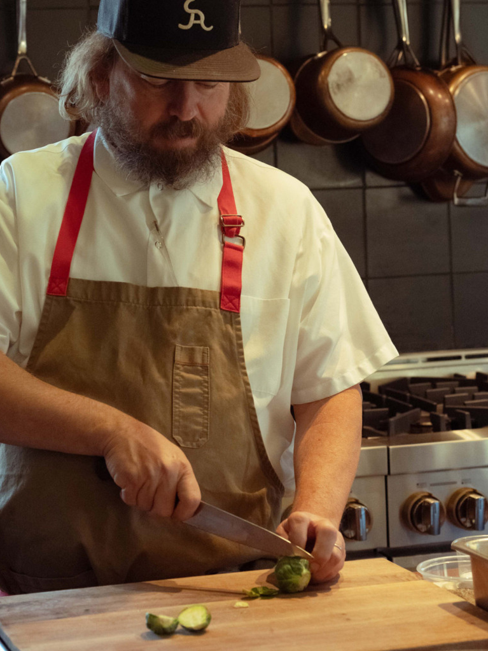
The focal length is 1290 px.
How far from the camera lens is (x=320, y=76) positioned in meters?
3.02

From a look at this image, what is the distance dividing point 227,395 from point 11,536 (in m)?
0.33

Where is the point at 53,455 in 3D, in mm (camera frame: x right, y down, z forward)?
(-243, 165, 1643)

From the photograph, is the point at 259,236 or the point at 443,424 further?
the point at 443,424

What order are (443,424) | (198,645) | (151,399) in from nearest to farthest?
(198,645)
(151,399)
(443,424)

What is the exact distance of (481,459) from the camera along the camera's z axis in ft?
8.86

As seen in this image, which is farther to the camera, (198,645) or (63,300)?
(63,300)

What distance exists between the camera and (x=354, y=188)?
10.6 ft

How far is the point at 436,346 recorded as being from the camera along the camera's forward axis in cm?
334

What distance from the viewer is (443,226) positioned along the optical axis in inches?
131

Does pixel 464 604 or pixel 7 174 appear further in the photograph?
pixel 7 174

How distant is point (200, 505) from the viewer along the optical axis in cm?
150

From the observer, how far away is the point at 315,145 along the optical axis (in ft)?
10.4

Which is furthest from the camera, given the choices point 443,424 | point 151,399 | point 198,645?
point 443,424

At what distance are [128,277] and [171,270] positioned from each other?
0.06m

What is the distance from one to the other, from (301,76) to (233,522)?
176 centimetres

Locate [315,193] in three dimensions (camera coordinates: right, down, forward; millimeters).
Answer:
(176, -327, 3181)

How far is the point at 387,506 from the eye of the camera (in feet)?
8.74

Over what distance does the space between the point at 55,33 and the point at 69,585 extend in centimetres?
169

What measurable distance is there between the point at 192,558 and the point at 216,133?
0.57 m

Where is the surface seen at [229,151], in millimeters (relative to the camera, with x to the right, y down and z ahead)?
(-21, -258, 1906)

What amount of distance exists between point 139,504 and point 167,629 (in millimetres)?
196

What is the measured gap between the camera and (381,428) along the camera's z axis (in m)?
2.76
